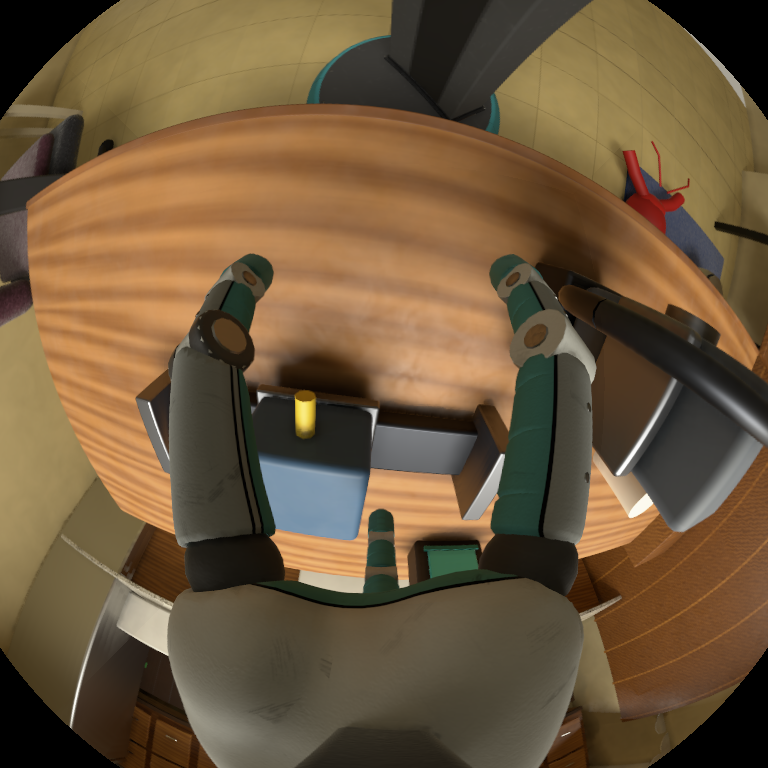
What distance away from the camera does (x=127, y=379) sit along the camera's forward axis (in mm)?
282

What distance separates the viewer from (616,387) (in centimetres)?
12.1

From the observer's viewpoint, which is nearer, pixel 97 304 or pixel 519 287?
pixel 519 287

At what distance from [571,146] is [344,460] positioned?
1.414 metres

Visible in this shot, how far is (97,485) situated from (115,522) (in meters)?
0.552

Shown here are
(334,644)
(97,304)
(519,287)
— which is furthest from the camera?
(97,304)

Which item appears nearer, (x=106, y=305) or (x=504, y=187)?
(x=504, y=187)

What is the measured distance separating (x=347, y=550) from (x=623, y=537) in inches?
34.69

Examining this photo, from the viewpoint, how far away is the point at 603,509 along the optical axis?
454 mm

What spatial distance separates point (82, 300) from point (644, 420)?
1.926 ft

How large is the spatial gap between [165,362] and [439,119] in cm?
38.8

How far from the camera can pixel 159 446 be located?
0.765ft

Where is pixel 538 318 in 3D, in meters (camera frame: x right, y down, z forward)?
(0.039, -0.016, 0.062)

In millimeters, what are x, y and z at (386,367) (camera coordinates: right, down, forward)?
(2, -16, 279)

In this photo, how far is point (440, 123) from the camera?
0.162m

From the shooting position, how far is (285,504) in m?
0.213

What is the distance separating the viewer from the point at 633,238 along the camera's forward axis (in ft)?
0.644

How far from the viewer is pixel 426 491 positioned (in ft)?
1.233

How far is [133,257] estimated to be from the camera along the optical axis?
204 millimetres

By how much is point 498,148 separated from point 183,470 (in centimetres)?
29.1

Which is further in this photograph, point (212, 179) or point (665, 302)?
point (665, 302)

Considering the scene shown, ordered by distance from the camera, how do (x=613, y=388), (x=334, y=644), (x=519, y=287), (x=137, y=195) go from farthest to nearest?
(x=137, y=195) > (x=613, y=388) > (x=519, y=287) > (x=334, y=644)

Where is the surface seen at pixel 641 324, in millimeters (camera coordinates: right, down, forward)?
(99, -23, 74)
